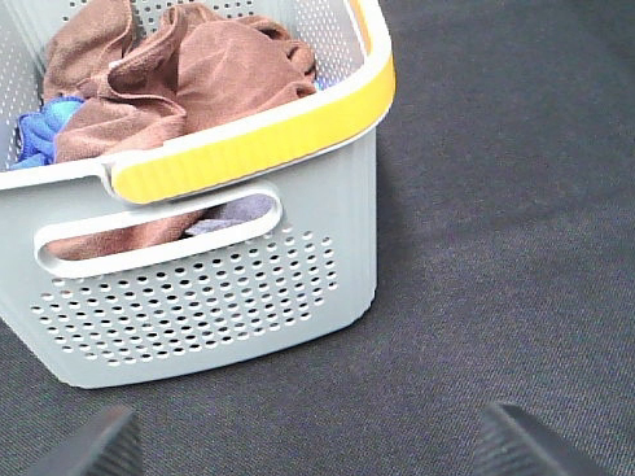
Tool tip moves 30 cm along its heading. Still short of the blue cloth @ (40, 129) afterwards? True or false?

True

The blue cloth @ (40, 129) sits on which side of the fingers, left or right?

For the blue cloth @ (40, 129), it's left.

